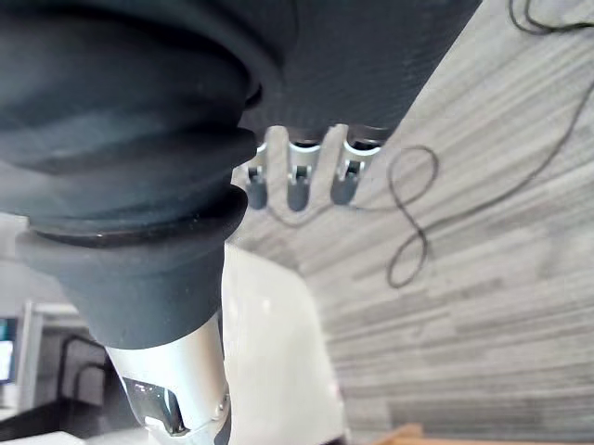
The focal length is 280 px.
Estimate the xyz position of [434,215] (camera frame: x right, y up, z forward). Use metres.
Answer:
(0.337, 0.042, 0.651)

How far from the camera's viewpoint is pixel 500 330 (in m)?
0.533

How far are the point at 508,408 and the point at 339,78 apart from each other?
0.690 meters

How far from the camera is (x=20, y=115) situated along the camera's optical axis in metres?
0.036

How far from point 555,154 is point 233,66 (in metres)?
0.672

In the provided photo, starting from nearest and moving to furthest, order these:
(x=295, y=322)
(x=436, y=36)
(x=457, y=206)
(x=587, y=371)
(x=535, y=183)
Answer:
(x=436, y=36), (x=587, y=371), (x=535, y=183), (x=457, y=206), (x=295, y=322)

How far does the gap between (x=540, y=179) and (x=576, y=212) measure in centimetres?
8.2

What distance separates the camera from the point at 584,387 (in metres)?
0.433

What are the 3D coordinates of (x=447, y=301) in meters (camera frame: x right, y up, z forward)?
(0.344, -0.148, 0.609)

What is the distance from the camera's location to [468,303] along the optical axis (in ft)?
1.897

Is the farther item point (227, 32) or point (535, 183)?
point (535, 183)

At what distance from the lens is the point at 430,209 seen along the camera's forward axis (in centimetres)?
66.0

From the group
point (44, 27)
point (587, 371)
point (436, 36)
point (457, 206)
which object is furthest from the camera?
point (457, 206)

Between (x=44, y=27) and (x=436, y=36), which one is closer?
(x=44, y=27)

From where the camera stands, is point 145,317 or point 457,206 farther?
point 457,206

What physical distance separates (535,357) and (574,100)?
46.0cm

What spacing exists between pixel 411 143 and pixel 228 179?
757 mm

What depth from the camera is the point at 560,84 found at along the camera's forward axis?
1.643 feet

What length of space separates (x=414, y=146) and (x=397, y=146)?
0.047 m

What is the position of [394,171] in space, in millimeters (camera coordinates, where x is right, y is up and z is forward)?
(278, 163, 740)

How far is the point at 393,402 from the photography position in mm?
674

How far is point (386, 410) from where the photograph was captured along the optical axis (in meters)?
0.684

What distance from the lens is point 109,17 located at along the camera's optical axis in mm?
36
